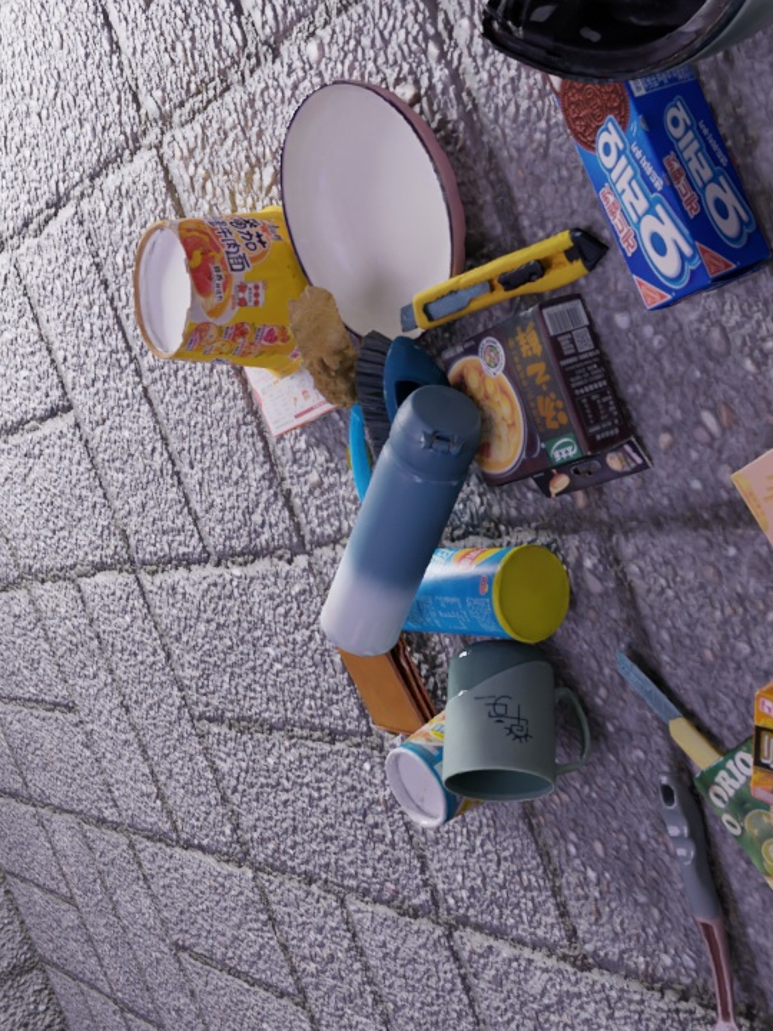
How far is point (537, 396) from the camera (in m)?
0.866
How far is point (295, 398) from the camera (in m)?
1.093
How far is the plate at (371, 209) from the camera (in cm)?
94.9
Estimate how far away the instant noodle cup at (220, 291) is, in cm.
105.6
